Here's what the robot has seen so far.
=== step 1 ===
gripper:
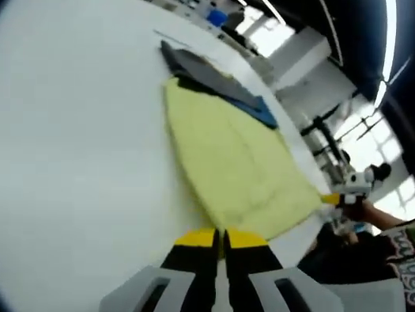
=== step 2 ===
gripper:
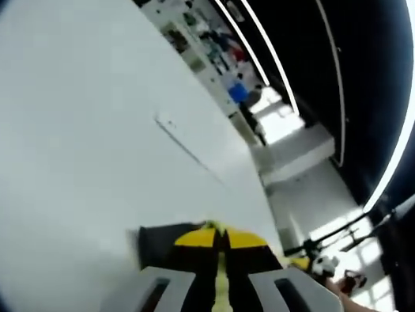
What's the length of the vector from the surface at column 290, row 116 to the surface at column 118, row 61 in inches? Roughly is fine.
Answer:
223 inches
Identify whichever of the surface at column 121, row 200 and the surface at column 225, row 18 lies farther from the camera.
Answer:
the surface at column 225, row 18
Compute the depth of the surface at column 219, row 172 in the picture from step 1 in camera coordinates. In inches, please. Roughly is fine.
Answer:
7 inches
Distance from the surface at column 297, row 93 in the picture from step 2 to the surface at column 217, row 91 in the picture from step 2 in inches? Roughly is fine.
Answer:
150 inches
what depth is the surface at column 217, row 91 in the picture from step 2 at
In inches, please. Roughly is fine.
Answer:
83 inches
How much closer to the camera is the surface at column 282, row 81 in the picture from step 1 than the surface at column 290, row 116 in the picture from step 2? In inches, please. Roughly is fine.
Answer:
56 inches
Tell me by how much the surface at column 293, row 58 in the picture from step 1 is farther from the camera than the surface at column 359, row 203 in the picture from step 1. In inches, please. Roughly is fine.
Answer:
114 inches
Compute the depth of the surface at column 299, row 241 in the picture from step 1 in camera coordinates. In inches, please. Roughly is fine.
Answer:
9 inches
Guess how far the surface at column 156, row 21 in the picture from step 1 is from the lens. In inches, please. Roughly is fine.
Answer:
16 inches
